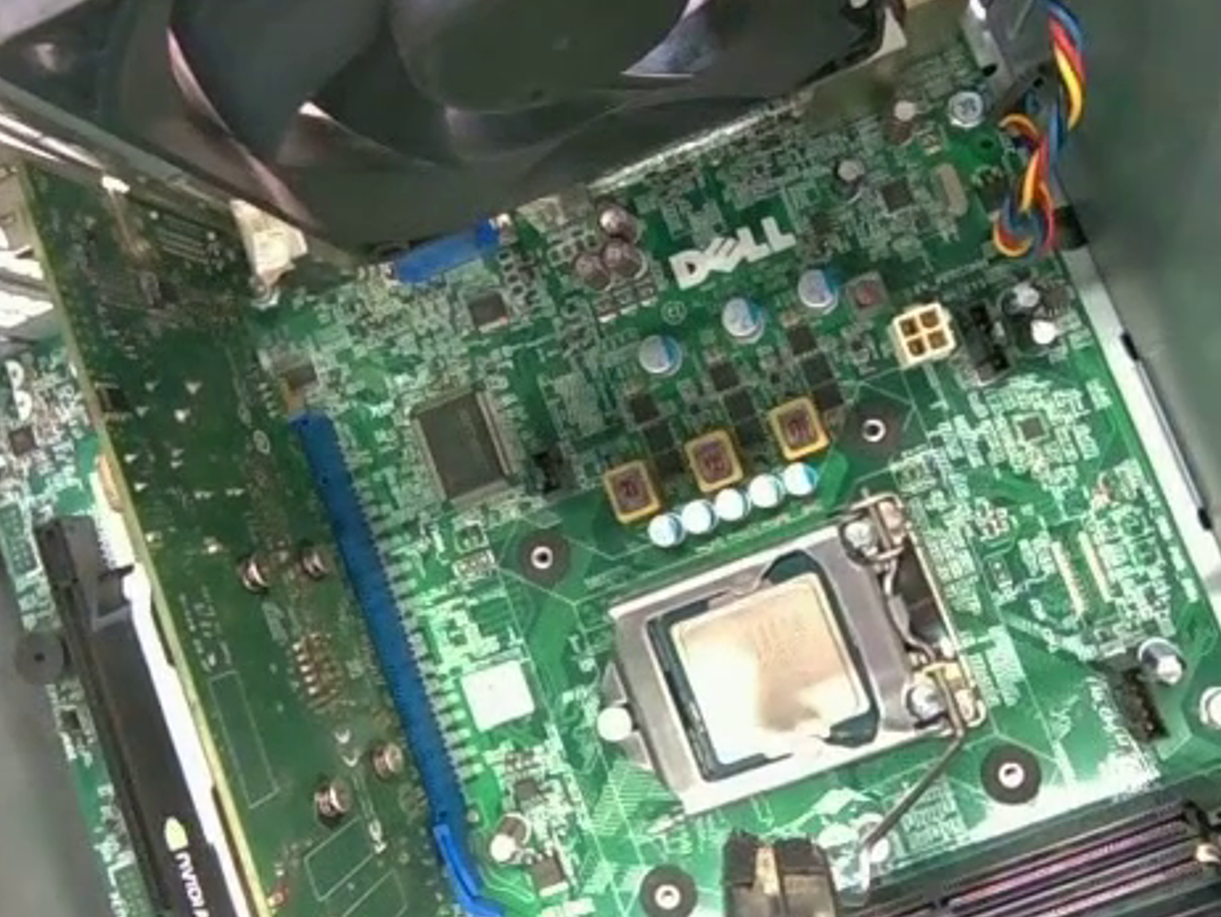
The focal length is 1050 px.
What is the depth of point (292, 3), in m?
0.11
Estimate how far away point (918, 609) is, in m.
0.21
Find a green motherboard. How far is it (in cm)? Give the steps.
Pixel: (712, 508)
Endpoints: (159, 611), (1135, 437)
Size in the image = sqrt((1135 - 159)^2 + (611 - 437)^2) = 991 px
Real size ≈ 18.4 cm
Depth = focal length * real size / size in the image = 1050 * 18.4 / 991 = 19.5 cm
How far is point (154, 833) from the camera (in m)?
0.16
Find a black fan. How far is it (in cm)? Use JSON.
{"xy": [442, 1], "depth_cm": 11.4}
